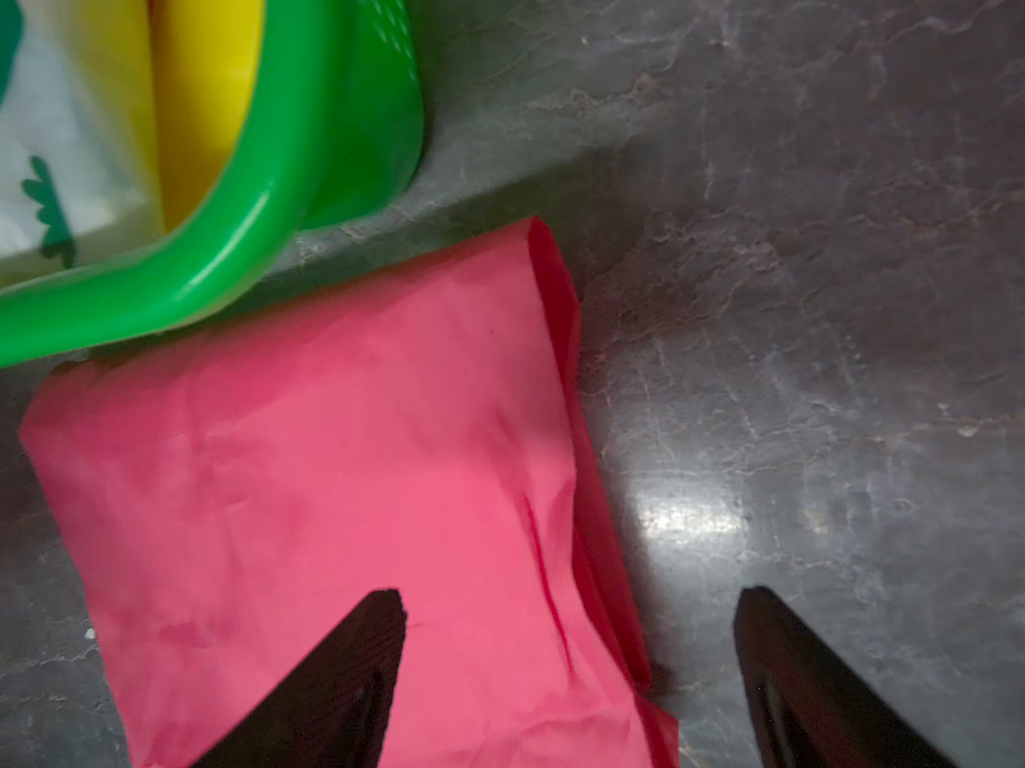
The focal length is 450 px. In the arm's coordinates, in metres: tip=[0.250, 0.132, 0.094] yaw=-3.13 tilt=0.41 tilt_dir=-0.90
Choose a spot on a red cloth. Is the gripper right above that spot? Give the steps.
Red cloth: pixel (347, 444)
Where the gripper would land: (620, 472)
Gap right in the image ≈ -0.089 m
Gap up in the image ≈ 0.017 m
Image right, in the arm's axes = (cos(yaw), sin(yaw)) = (cos(-3.13), sin(-3.13)) = (-1.000, -0.012)
Image up, in the arm's axes = (-sin(yaw), cos(yaw)) = (0.012, -1.000)
Move = gap right * image right + gap up * image up = -0.089 * (-1.000, -0.012) + 0.017 * (0.012, -1.000) = (0.089, -0.016) m
Target = tip + move = (0.250, 0.132) + (0.089, -0.016) = (0.339, 0.116) m
Distance to move = sqrt(0.089^2 + (-0.016)^2) = 0.090 m
Lined up (within 0.02 m)? 0.090 >= 0.02, so no
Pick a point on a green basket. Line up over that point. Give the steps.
Green basket: pixel (325, 154)
Where the gripper would land: (620, 472)
Gap right in the image ≈ -0.048 m
Gap up in the image ≈ 0.091 m
Image right, in the arm's axes = (cos(yaw), sin(yaw)) = (cos(-3.13), sin(-3.13)) = (-1.000, -0.012)
Image up, in the arm's axes = (-sin(yaw), cos(yaw)) = (0.012, -1.000)
Move = gap right * image right + gap up * image up = -0.048 * (-1.000, -0.012) + 0.091 * (0.012, -1.000) = (0.049, -0.090) m
Target = tip + move = (0.250, 0.132) + (0.049, -0.090) = (0.299, 0.042) m
Distance to move = sqrt(0.049^2 + (-0.090)^2) = 0.102 m
Lined up before moving (within 0.02 m)? 0.102 >= 0.02, so no
